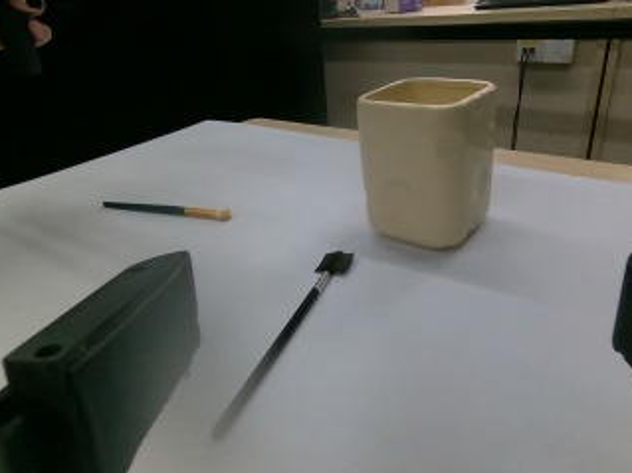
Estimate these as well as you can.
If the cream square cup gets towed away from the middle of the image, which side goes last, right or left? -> left
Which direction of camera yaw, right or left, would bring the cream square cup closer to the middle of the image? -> right
